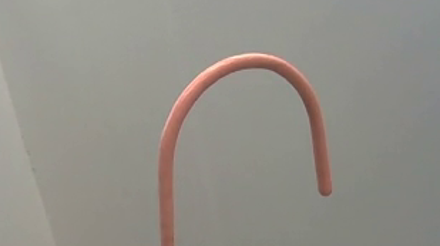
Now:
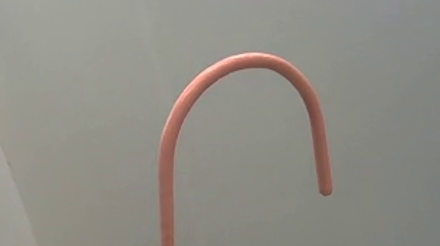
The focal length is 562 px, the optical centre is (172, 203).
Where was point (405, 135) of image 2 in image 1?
[435, 162]
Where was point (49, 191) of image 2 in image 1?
[71, 198]
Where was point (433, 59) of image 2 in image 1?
out of view
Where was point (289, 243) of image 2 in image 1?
out of view
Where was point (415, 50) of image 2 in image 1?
out of view
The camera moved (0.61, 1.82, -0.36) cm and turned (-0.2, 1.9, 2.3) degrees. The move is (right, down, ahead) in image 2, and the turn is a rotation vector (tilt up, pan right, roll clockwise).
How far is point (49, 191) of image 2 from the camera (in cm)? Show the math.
Match in image 1: (71, 198)
Lens distortion: small
Corrected for the turn = (71, 198) rotated by (0.2, -1.9, -2.3) degrees = (51, 200)
Shift in y = 200 - 191 = 9 px, too small to triangulate
Estimated depth ≈ 101.5 cm
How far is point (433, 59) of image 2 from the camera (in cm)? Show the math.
Match in image 1: out of view, so can't triangulate
Estimated depth ≈ 60.3 cm
